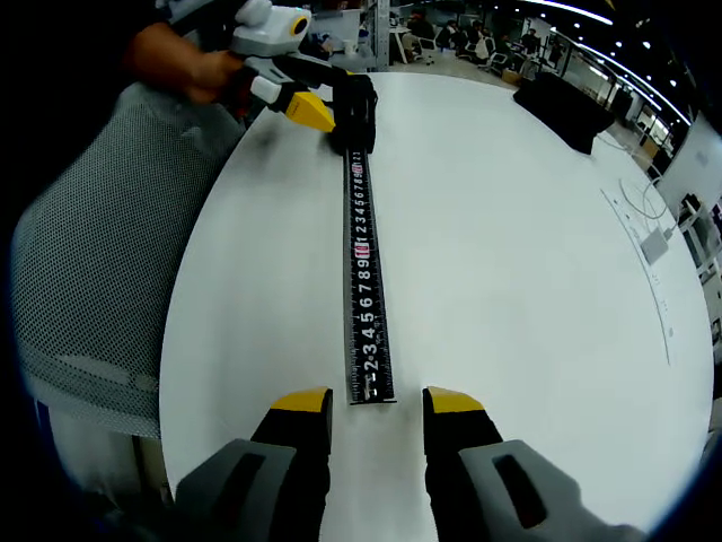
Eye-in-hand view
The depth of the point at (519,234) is 186 millimeters.
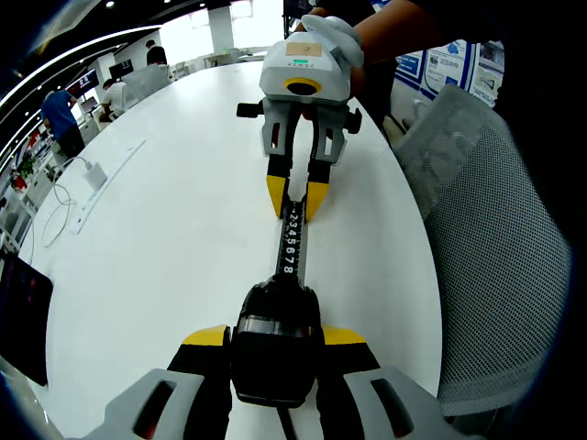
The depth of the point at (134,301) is 164 millimeters.
